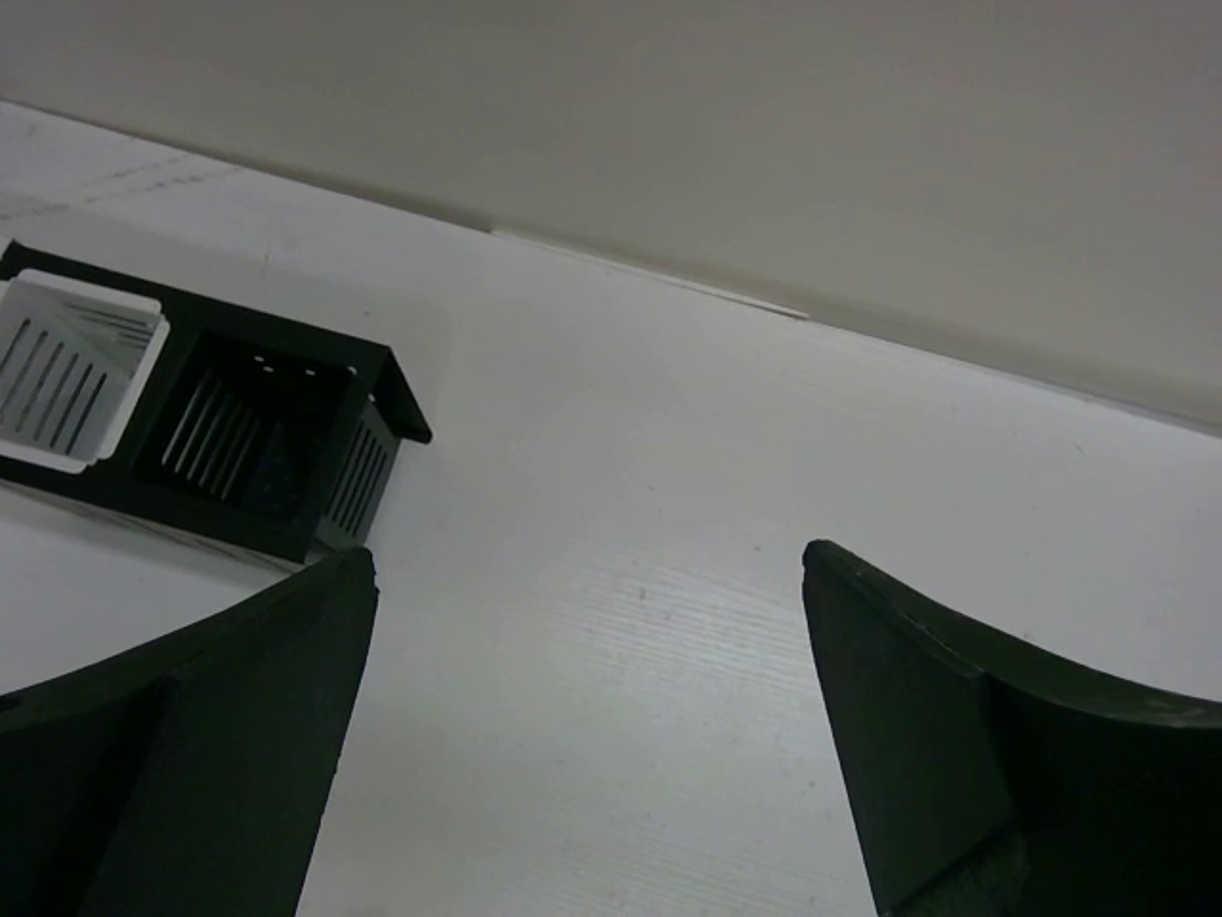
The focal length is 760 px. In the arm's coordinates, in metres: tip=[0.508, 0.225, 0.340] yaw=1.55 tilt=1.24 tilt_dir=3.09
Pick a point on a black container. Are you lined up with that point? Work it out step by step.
Black container: at (256, 447)
Going straight down, the gripper lands at: (566, 686)
Error right in the image ≈ -0.180 m
Error up in the image ≈ 0.127 m
Image right, in the arm's axes = (cos(yaw), sin(yaw)) = (cos(1.55), sin(1.55)) = (0.021, 1.000)
Image up, in the arm's axes = (-sin(yaw), cos(yaw)) = (-1.000, 0.021)
Move = error right × image right + error up × image up = -0.180 × (0.021, 1.000) + 0.127 × (-1.000, 0.021) = (-0.131, -0.177) m
New position = tip + move = (0.508, 0.225) + (-0.131, -0.177) = (0.377, 0.048) m
Distance to move = √((-0.131)² + (-0.177)²) = 0.220 m
Lined up (within 0.02 m)? 0.220 ≥ 0.02, so no
